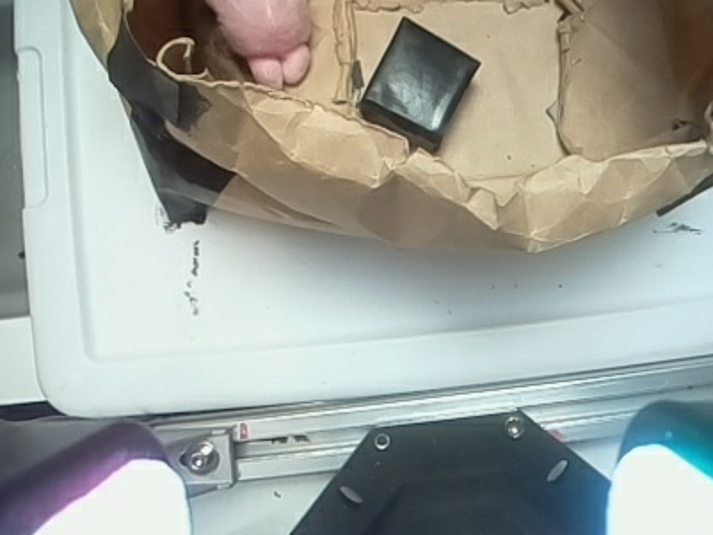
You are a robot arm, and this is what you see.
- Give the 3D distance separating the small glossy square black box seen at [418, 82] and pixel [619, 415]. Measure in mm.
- 186mm
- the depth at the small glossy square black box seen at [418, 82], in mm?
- 269mm
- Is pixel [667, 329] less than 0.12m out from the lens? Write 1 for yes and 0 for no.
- 0
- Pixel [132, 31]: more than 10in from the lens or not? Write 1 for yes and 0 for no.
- 0
